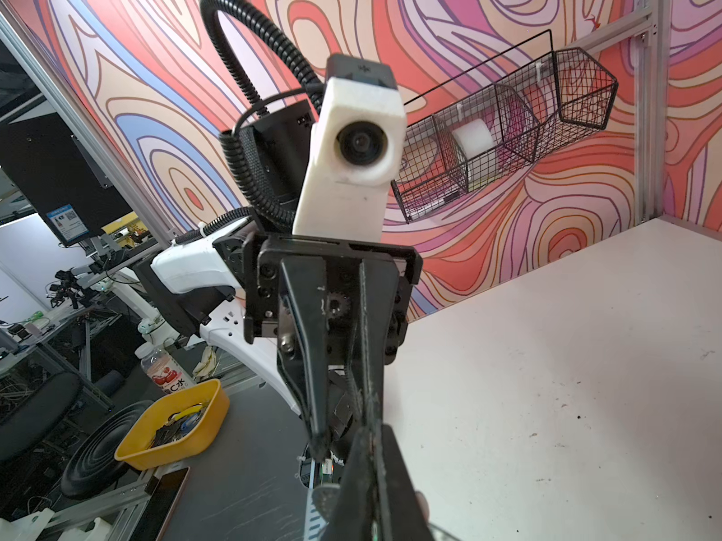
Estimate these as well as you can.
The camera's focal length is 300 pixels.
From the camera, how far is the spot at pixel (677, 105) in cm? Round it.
58
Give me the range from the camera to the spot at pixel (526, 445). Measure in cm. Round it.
42
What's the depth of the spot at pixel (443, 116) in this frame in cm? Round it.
58
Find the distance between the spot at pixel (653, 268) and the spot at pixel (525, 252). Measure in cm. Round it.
24
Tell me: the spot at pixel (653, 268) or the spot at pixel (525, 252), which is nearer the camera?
spot at pixel (653, 268)
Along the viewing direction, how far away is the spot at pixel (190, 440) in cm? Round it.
66
